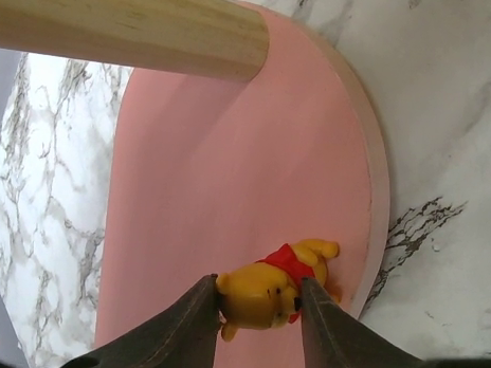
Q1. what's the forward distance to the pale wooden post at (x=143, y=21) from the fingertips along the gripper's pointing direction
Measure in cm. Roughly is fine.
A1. Around 5 cm forward.

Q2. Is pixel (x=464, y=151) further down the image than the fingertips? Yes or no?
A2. No.

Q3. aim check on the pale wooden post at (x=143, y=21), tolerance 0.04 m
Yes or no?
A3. no

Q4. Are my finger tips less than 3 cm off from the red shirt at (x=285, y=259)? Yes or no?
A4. yes

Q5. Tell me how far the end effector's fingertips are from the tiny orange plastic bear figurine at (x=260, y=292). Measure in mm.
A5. Something like 12 mm.

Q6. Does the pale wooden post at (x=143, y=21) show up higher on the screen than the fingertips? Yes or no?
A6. Yes.

